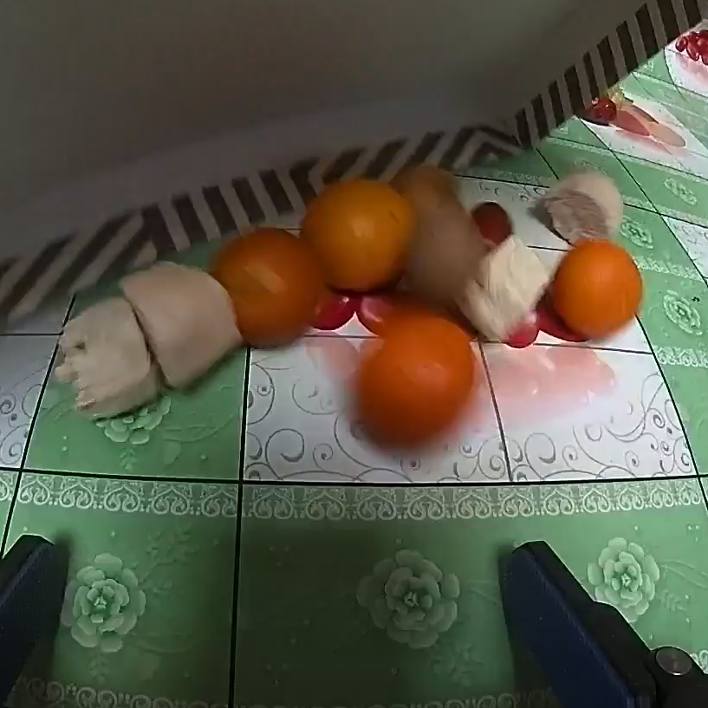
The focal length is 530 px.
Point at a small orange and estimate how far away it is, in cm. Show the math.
Position in the image: (360, 225)
Edge pixels: (303, 224), (409, 245)
Apparent size = √((409 - 303)² + (245 - 224)²) = 108 px
Real size ≈ 3.0 cm
Distance = focal length × real size / apparent size = 530 × 3.0 / 108 = 14.7 cm
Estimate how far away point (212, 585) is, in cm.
11.1
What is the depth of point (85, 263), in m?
0.169
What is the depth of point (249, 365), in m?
0.146
